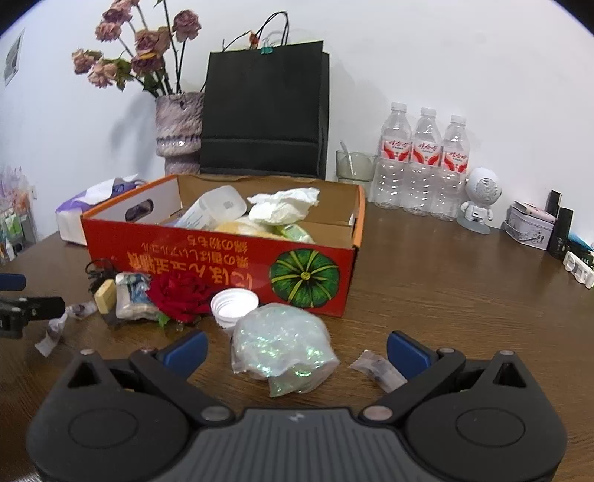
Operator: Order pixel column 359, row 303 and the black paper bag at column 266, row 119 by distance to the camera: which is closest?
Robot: Pixel column 359, row 303
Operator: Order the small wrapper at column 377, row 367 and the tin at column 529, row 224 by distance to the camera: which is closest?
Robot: The small wrapper
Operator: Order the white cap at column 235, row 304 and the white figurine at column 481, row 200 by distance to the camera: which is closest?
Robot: The white cap
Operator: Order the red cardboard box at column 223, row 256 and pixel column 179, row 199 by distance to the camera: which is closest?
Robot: The red cardboard box at column 223, row 256
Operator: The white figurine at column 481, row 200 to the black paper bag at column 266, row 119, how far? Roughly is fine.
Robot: 18 in
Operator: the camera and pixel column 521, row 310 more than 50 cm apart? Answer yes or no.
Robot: No
